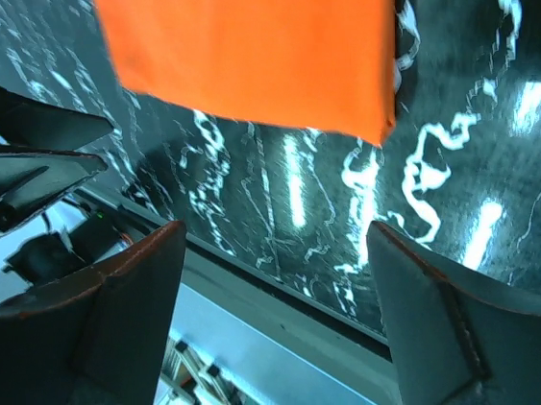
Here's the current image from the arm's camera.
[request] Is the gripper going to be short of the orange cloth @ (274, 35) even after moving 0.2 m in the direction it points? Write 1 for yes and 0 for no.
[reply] 0
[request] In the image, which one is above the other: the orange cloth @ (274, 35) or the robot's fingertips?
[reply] the orange cloth @ (274, 35)
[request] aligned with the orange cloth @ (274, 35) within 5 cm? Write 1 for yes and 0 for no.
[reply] 1
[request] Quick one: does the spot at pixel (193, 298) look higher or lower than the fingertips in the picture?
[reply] lower
